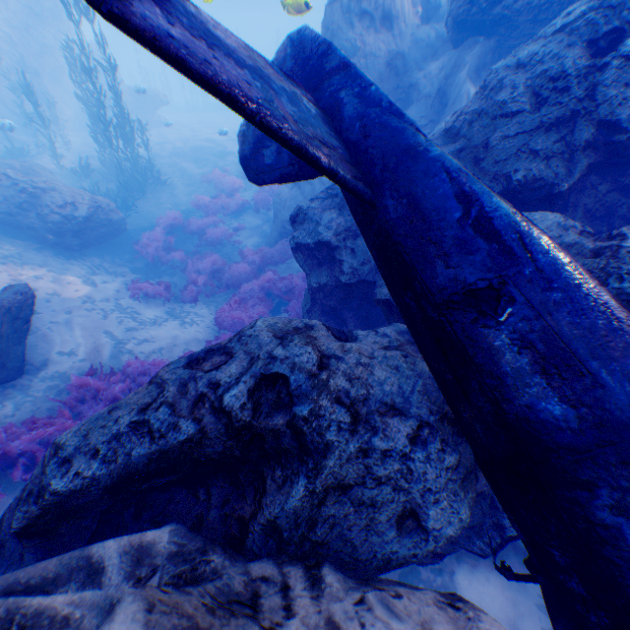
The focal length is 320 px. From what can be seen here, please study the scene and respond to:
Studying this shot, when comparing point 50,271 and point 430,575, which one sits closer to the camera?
point 430,575

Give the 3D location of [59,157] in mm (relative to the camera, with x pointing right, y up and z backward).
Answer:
(-12589, 7786, -15523)

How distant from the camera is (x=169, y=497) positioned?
304 cm

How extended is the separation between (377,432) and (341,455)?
36 centimetres

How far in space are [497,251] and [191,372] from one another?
278 centimetres

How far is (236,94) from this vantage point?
2.05 metres

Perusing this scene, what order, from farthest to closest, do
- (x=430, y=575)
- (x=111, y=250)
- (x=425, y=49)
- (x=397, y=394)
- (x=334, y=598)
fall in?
1. (x=111, y=250)
2. (x=425, y=49)
3. (x=430, y=575)
4. (x=397, y=394)
5. (x=334, y=598)

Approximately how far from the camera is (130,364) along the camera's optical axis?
6.99 meters

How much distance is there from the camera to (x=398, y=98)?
1084 centimetres

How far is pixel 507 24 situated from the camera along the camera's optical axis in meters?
8.10

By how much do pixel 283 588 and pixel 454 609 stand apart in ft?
3.64

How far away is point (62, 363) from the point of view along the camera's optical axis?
712 centimetres

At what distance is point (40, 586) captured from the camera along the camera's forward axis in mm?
2020

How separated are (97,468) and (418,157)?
12.0 ft

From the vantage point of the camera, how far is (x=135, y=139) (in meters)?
16.1

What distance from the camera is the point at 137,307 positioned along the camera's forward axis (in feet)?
32.1

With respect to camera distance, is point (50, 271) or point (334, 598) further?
point (50, 271)

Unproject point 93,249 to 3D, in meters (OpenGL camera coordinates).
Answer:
(-8.32, 2.45, -11.80)

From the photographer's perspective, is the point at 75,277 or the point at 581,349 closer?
the point at 581,349

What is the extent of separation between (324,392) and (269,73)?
2863mm

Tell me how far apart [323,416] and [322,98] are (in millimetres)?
3538

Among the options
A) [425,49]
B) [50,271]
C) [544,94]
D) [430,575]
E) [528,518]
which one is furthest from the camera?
[425,49]

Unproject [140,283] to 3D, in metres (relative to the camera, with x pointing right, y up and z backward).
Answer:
(-5.68, 1.01, -10.23)
